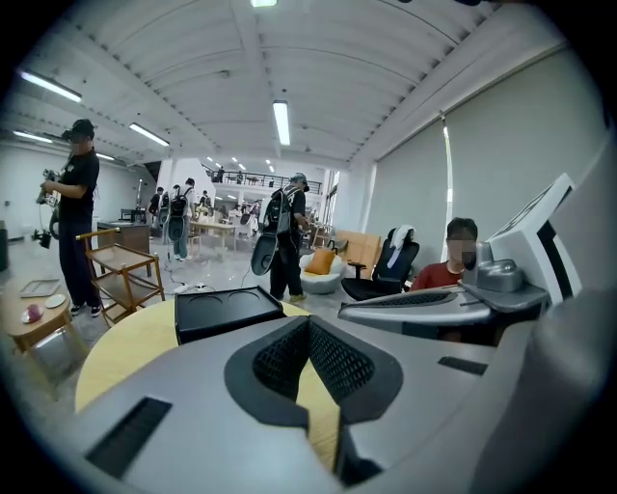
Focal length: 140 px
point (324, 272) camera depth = 8.3 ft
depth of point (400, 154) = 6.8 ft
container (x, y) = (231, 311)
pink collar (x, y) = no pink collar in view
